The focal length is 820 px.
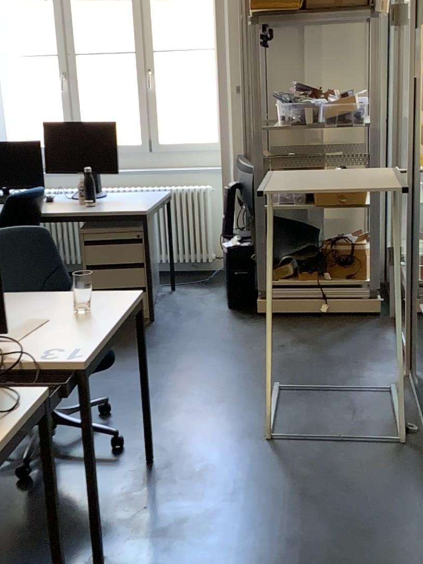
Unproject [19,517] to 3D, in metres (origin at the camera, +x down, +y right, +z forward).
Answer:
(0.86, -0.70, 3.03)

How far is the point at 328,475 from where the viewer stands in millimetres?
3262

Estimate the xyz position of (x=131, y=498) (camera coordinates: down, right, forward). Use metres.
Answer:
(0.82, -0.30, 3.14)

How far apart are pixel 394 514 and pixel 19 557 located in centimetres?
132

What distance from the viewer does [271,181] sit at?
326 cm

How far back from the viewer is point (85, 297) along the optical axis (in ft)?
10.6

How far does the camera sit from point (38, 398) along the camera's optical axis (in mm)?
2322

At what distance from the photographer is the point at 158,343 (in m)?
4.91

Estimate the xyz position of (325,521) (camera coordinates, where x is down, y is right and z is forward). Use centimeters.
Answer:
(85, 40, 293)

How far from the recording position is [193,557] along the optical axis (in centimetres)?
275

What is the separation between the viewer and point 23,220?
2.89m

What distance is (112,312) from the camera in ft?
9.83

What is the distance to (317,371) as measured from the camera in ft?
14.4
